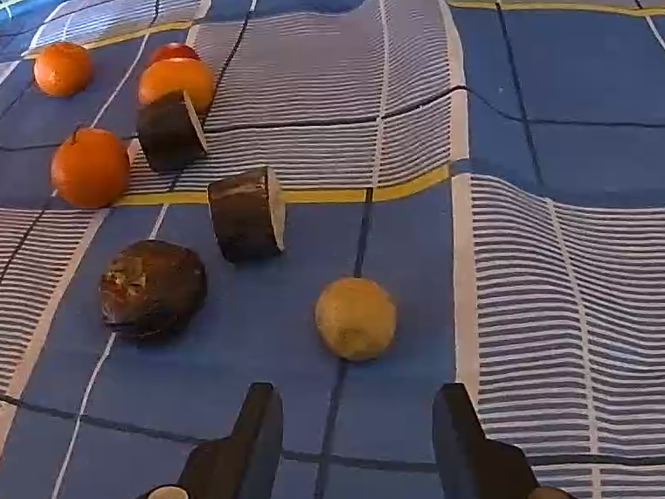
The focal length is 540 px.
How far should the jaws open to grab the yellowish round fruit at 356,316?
2.6 cm
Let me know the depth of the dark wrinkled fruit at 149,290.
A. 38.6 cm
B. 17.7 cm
B.
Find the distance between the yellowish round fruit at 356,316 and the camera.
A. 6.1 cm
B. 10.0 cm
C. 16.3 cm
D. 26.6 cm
C.
